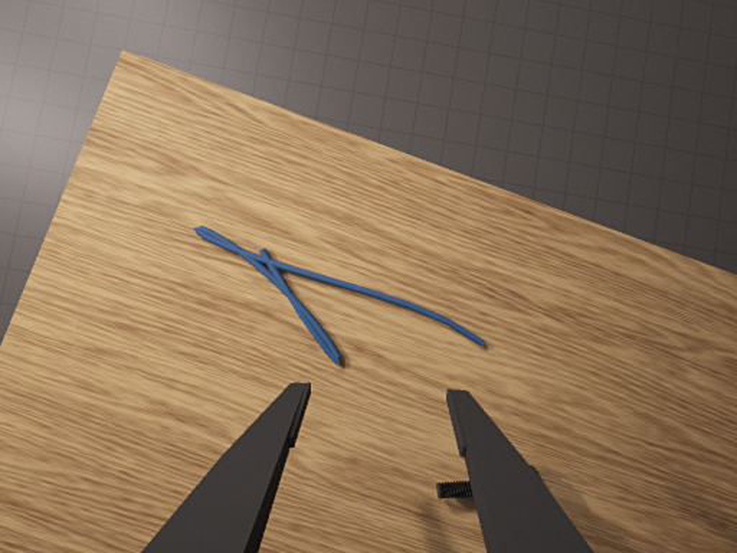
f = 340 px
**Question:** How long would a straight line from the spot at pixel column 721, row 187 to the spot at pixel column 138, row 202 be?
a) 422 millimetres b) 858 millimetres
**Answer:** a)

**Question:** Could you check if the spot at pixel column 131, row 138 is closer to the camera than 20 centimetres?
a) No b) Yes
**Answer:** a)

